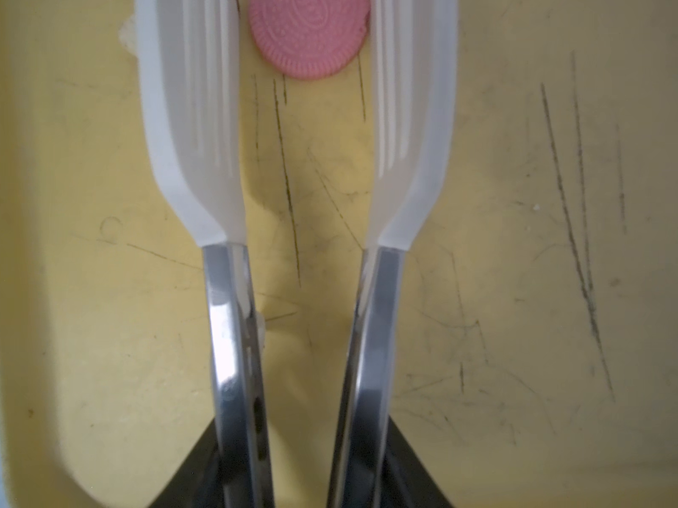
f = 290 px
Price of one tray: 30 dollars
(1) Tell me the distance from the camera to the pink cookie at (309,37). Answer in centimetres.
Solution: Approx. 10.1 cm
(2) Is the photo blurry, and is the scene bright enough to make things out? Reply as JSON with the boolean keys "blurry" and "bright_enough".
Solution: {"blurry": true, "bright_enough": true}
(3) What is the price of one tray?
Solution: 30 dollars
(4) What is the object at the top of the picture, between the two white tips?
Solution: It is a round pink object with a raised pattern, which looks like a cookie.
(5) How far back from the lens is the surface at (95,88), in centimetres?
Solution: Approx. 9.0 cm
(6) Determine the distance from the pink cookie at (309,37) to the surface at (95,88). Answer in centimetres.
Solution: Approx. 7.8 cm
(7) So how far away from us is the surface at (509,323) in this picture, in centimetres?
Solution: Approx. 11.8 cm
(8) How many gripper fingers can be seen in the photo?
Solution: Two gripper fingers can be seen.
